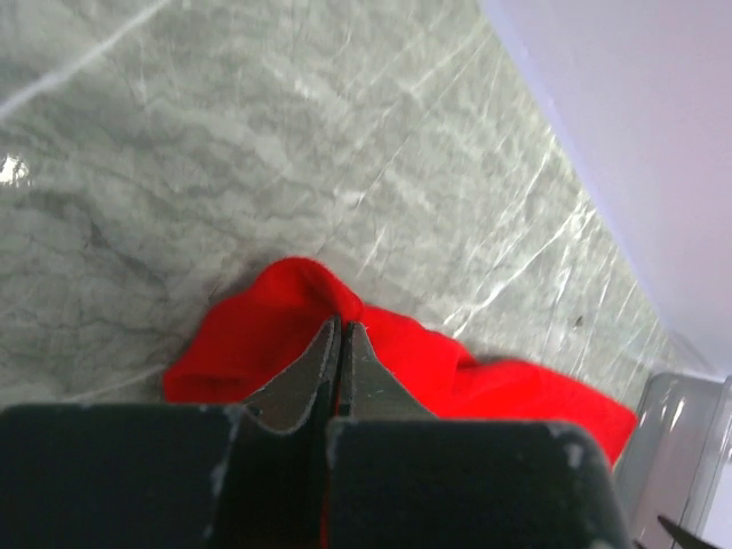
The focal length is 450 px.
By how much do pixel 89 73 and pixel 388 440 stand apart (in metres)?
0.137

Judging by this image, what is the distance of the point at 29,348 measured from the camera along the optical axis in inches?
4.98

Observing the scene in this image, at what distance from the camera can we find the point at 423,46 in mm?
204

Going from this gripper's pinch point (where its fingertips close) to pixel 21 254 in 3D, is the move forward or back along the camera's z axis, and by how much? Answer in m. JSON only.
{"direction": "back", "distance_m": 0.029}

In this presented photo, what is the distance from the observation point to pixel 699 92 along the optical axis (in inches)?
9.05

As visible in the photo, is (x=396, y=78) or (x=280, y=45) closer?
(x=280, y=45)

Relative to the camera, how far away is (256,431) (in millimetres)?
40

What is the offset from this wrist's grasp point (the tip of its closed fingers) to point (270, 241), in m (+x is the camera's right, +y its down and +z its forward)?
(-0.030, -0.031, 0.023)

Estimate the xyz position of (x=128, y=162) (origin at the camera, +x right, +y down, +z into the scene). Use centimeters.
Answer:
(-7.1, -3.4, 13.3)

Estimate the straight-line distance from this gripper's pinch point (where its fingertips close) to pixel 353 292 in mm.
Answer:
60

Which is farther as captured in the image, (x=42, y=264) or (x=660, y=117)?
(x=660, y=117)

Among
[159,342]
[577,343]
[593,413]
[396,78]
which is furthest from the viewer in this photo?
[593,413]

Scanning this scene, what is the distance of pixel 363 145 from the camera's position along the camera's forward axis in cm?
19.3

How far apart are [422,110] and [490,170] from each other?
0.069 metres

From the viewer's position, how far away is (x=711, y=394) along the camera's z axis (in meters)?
0.630

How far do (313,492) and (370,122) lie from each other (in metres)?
0.163

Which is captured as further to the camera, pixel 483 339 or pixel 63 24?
pixel 483 339

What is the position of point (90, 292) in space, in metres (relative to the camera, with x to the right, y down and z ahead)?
(-0.083, 0.004, 0.134)

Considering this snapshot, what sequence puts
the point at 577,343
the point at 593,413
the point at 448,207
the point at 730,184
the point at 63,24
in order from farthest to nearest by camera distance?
1. the point at 593,413
2. the point at 577,343
3. the point at 730,184
4. the point at 448,207
5. the point at 63,24

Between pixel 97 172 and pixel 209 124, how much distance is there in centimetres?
3.8

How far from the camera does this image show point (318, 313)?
7.00 inches

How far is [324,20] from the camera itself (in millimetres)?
167

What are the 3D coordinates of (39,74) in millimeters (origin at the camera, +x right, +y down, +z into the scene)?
(-85, -53, 115)

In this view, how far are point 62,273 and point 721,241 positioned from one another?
445 mm

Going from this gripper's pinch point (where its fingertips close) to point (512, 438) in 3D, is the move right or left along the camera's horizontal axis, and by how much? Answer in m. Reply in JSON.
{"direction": "right", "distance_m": 0.017}

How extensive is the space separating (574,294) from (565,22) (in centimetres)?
23.3

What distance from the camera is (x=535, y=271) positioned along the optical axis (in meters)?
0.328
